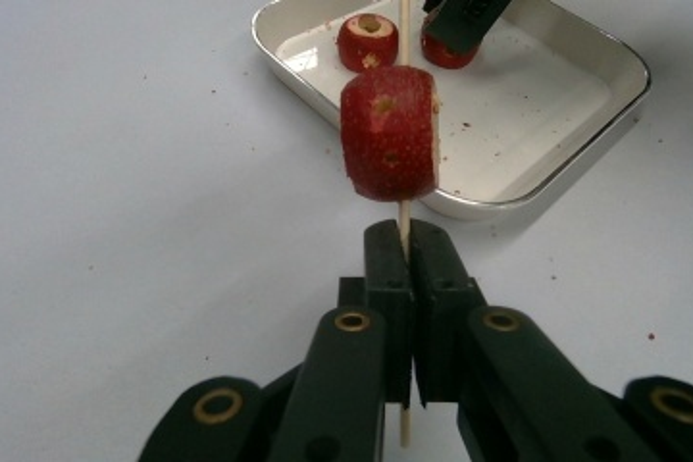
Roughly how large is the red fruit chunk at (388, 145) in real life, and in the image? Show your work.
Actual size ~ 2.5 cm
Endpoints: (388, 66), (388, 201)
Apparent size = 201 - 66 = 135 px
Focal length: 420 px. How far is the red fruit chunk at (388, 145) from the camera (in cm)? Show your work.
Depth = focal length * actual size / apparent size = 420 * 2.5 / 135 = 7.8 cm
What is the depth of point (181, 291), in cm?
13.6
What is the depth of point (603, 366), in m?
0.135
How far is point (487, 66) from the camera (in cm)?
21.4
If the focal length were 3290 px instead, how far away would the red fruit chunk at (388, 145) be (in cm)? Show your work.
Depth = focal length * actual size / apparent size = 3290 * 2.5 / 135 = 60.9 cm
